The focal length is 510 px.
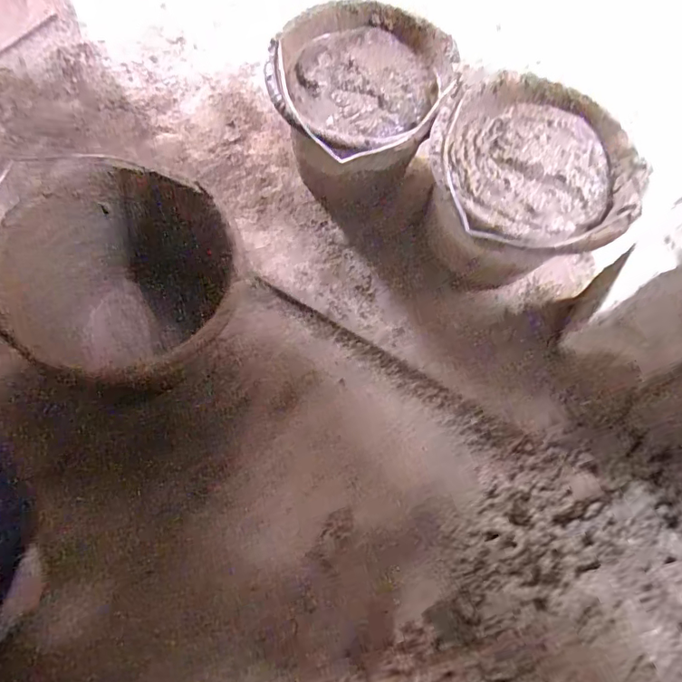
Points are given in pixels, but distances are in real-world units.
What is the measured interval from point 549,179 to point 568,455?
0.313 metres

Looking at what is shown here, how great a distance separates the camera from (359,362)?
2.109ft

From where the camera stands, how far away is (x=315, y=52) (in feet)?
2.122

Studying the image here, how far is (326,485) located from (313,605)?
0.407ft

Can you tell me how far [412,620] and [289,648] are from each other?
12.9 centimetres

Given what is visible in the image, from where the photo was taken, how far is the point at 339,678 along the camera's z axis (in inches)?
19.78

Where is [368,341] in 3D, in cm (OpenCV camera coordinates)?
(3.3, 0.1, 64.7)

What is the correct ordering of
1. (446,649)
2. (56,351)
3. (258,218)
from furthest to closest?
(258,218) → (56,351) → (446,649)

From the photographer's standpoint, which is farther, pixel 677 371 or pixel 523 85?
pixel 523 85

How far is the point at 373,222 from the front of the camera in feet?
2.278

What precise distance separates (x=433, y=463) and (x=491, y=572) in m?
0.127

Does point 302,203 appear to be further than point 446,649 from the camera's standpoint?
Yes

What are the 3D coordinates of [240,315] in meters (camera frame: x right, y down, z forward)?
(-0.128, -0.032, 0.639)

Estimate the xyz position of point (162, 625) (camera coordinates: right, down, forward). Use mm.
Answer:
(-181, 287, 502)

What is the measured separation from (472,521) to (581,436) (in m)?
0.165

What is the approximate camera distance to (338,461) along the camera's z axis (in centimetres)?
59.5

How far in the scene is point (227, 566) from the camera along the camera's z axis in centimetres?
53.7

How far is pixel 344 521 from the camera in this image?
56.9cm

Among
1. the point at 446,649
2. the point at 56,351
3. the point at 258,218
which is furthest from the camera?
the point at 258,218

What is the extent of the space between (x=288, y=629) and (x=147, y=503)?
0.198 metres

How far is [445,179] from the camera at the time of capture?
0.539m

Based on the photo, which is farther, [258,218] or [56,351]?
[258,218]

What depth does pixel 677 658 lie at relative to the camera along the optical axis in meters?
0.450
